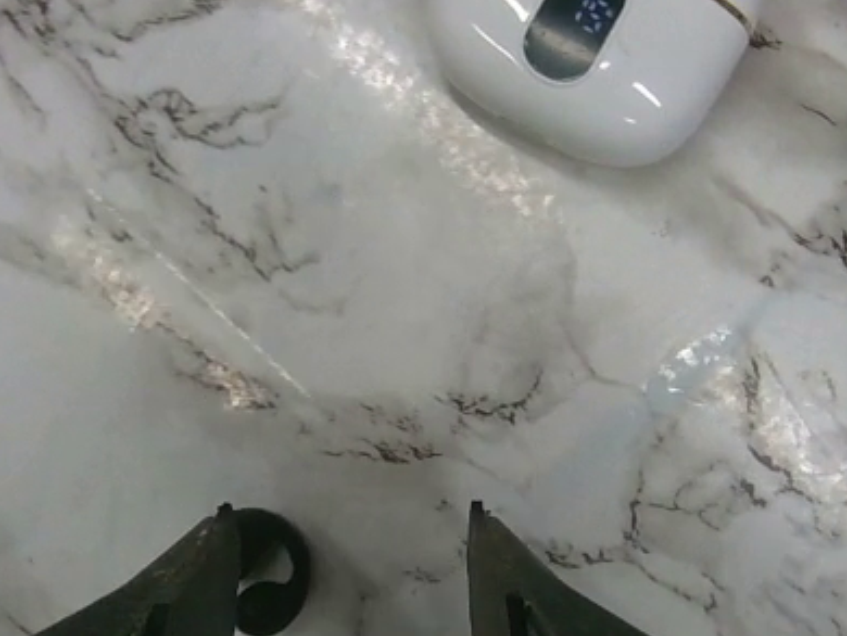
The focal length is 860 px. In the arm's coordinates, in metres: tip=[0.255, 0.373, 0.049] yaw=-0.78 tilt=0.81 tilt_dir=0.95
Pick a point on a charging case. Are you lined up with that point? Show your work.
Charging case: at (593, 22)
Spot straight below the gripper: (381, 510)
Gap right in the image ≈ 0.041 m
Gap up in the image ≈ 0.087 m
Image right, in the arm's axes = (cos(yaw), sin(yaw)) = (cos(-0.78), sin(-0.78)) = (0.711, -0.703)
Image up, in the arm's axes = (-sin(yaw), cos(yaw)) = (0.703, 0.711)
Move = gap right * image right + gap up * image up = 0.041 * (0.711, -0.703) + 0.087 * (0.703, 0.711) = (0.090, 0.033) m
Target = tip + move = (0.255, 0.373) + (0.090, 0.033) = (0.345, 0.406) m
Length of the move = sqrt(0.090^2 + 0.033^2) = 0.096 m
Lined up (within 0.02 m)? 0.096 >= 0.02, so no
